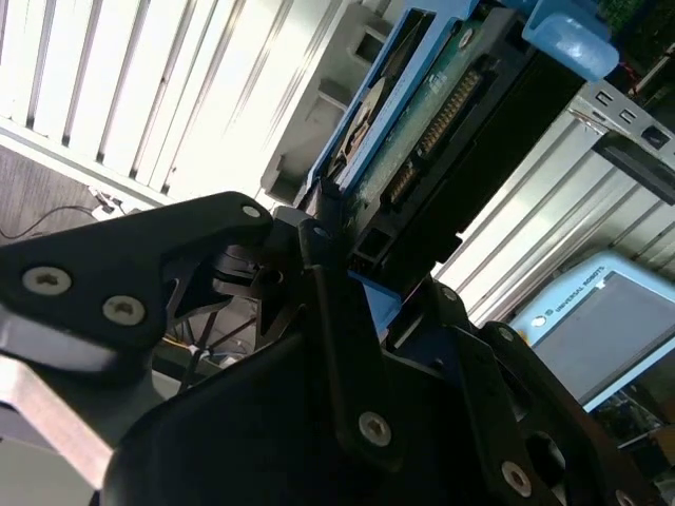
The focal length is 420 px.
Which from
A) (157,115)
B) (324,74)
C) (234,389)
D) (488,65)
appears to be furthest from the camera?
(157,115)

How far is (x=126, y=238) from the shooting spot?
8.1 centimetres

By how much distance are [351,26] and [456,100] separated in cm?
34.5

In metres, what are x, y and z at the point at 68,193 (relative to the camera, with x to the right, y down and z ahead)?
(-0.938, -0.202, 1.453)

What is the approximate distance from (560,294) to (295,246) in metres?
0.512

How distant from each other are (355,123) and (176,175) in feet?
1.219

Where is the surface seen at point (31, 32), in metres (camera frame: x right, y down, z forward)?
(-0.307, -0.221, 0.417)

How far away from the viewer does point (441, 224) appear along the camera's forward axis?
11.4 cm

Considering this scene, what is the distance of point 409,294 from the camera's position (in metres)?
0.127

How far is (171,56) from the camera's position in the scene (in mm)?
426

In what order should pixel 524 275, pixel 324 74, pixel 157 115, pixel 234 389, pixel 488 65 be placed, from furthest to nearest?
pixel 524 275 → pixel 157 115 → pixel 324 74 → pixel 488 65 → pixel 234 389

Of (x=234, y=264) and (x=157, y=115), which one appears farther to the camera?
(x=157, y=115)

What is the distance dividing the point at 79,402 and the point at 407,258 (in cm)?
8.6

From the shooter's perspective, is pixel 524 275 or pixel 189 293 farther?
pixel 524 275

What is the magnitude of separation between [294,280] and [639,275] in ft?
1.852

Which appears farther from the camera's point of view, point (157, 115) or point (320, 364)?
point (157, 115)

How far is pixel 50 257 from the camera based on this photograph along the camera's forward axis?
69mm

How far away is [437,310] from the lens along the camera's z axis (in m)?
0.115

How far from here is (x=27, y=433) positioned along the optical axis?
7.1 centimetres

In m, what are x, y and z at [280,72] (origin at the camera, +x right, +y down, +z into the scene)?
(-0.057, -0.185, 0.431)

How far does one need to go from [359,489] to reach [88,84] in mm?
514

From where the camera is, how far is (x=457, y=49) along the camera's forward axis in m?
0.114

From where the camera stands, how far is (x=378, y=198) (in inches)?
4.67
